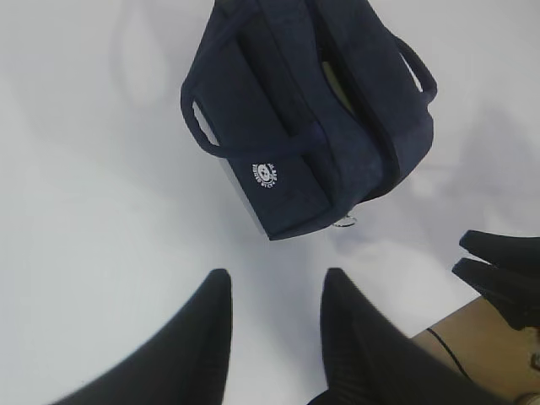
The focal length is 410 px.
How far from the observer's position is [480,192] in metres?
0.614

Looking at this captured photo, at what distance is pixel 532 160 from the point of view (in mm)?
657

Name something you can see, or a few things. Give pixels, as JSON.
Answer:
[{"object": "bag", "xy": [295, 159]}]

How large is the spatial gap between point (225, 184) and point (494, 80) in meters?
0.477

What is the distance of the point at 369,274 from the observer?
0.535 meters

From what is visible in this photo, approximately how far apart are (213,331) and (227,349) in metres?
0.026

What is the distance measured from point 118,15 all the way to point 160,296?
0.347m

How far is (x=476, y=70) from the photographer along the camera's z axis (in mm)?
667

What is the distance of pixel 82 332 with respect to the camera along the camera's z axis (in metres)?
0.431

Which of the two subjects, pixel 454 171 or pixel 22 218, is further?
pixel 454 171

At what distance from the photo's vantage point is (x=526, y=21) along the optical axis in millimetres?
726

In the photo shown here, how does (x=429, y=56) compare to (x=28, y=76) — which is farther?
(x=429, y=56)

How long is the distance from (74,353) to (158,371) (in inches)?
16.56

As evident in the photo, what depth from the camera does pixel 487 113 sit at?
0.653m

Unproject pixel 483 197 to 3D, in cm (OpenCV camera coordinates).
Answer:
(31.4, 1.2, 61.4)

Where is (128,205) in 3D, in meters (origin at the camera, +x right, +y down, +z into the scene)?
(-0.160, 0.019, 0.472)

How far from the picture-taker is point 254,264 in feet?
1.629
